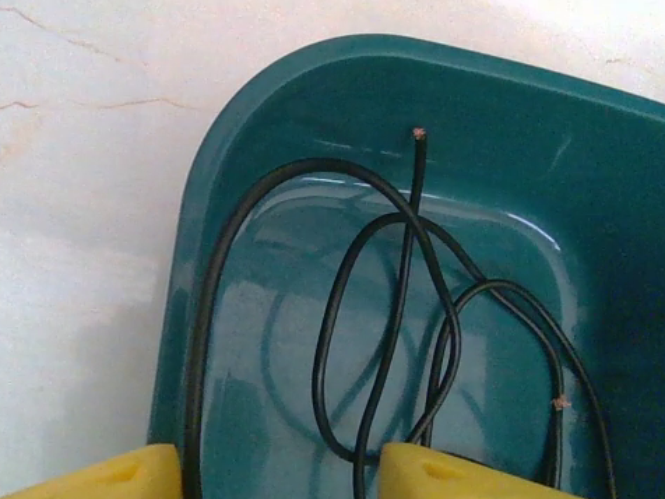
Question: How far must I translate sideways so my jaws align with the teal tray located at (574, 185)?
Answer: My estimate is 90 millimeters to the right.

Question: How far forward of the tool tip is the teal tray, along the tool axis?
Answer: Around 92 millimeters forward.

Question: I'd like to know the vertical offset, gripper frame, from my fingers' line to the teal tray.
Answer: About 23 millimeters up.

